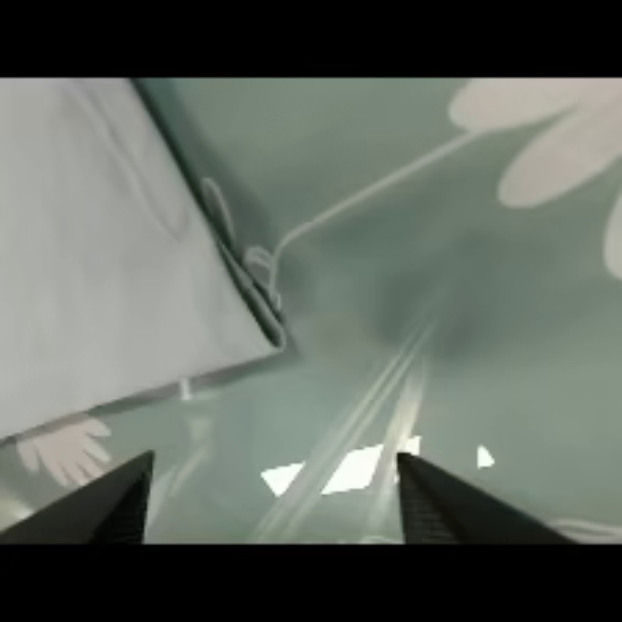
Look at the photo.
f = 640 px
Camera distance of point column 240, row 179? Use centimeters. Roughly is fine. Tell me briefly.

19 centimetres from the camera.

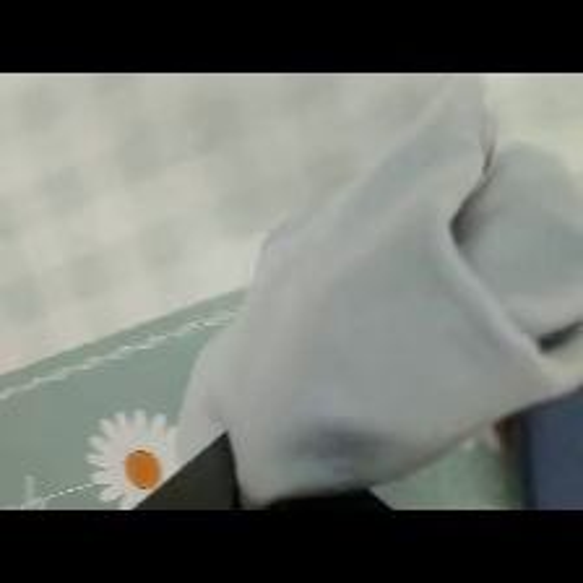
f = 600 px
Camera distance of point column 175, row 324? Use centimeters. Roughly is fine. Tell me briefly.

56 centimetres from the camera.

